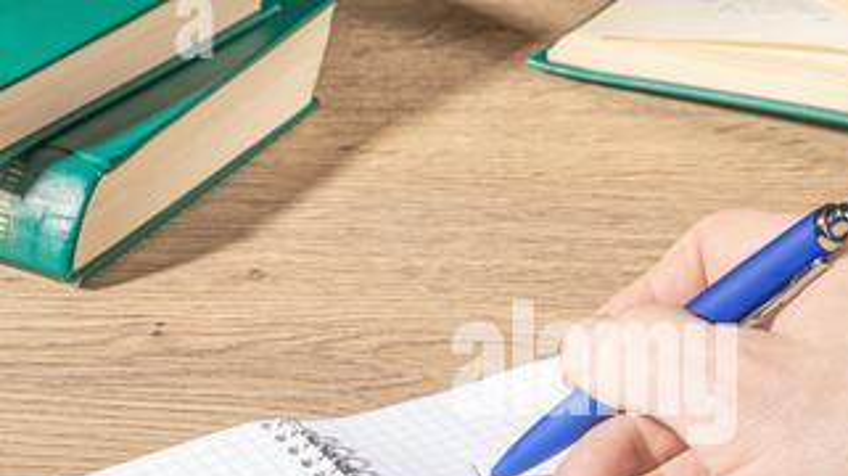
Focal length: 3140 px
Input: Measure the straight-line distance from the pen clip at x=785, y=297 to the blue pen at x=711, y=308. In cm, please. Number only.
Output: 2.1
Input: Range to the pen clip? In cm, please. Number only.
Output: 84.7
